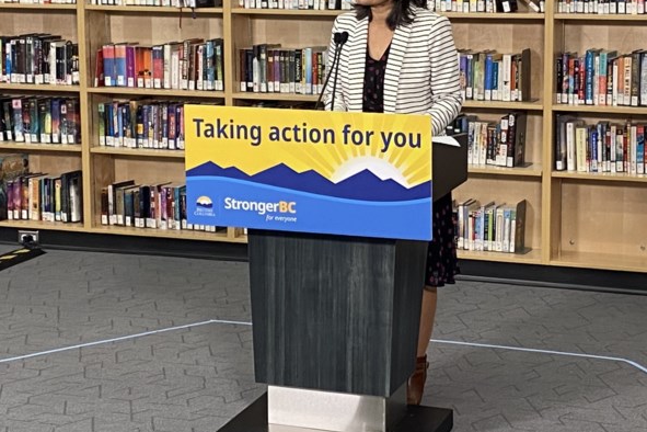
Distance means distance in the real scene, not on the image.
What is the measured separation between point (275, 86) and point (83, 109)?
48.0 inches

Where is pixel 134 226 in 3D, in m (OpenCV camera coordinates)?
(-1.13, 0.06, 7.06)

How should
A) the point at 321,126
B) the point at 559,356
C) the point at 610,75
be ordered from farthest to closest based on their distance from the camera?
the point at 610,75
the point at 559,356
the point at 321,126

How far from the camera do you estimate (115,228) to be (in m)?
7.10

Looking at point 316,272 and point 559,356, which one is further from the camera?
point 559,356

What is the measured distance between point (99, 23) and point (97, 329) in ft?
7.51

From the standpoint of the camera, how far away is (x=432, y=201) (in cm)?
371

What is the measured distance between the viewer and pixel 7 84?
7.15 m

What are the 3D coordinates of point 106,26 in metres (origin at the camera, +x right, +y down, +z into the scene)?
(-1.33, -1.16, 7.18)

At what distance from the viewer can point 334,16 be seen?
6605 mm

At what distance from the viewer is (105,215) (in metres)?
7.16

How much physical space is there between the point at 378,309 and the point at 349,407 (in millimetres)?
383

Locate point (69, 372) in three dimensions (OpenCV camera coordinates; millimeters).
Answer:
(-1062, 652, 4966)

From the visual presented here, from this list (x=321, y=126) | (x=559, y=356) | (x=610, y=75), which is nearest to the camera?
(x=321, y=126)

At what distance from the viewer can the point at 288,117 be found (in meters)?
3.67

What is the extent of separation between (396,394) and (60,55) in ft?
12.7

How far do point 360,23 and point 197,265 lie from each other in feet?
9.47

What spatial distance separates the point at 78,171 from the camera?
7.34 m

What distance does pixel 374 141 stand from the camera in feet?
11.8

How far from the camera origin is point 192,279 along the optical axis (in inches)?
256

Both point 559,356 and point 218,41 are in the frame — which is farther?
point 218,41

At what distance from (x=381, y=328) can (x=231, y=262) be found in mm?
3068

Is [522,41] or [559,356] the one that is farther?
[522,41]
